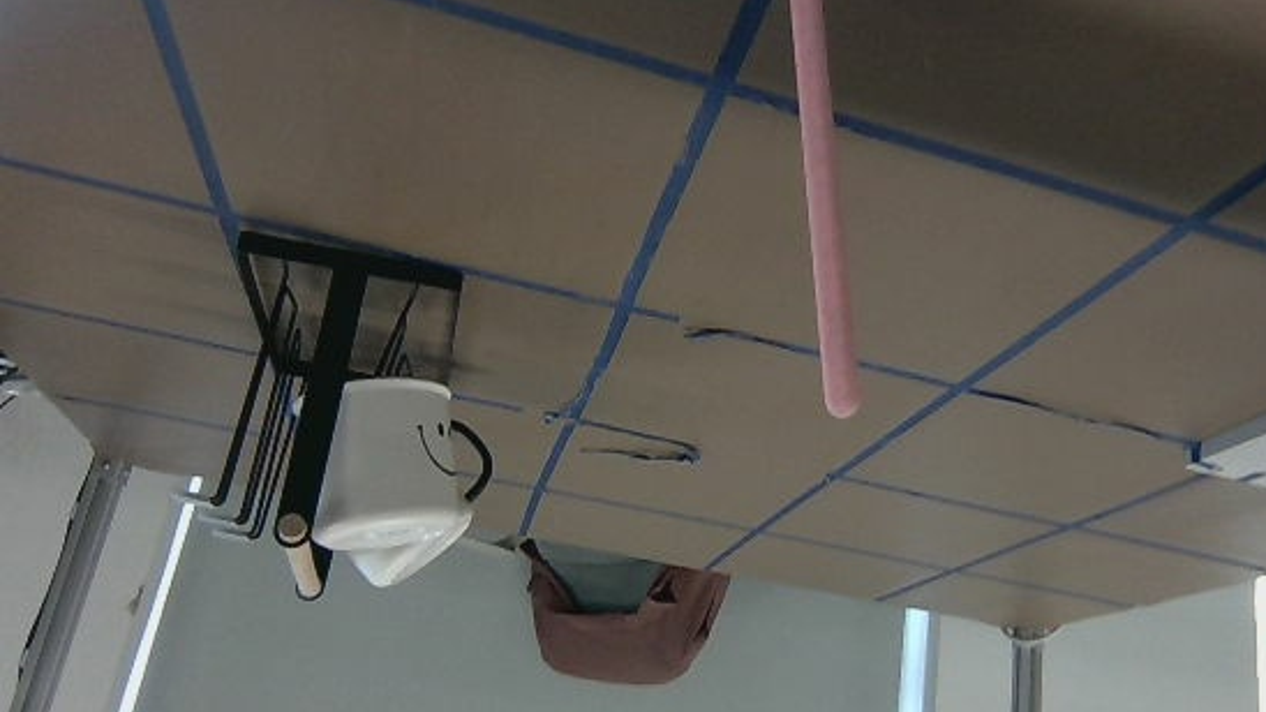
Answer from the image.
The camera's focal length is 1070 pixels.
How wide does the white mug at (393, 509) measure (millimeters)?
About 97 mm across.

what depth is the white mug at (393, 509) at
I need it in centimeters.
It's about 63.4 cm away.

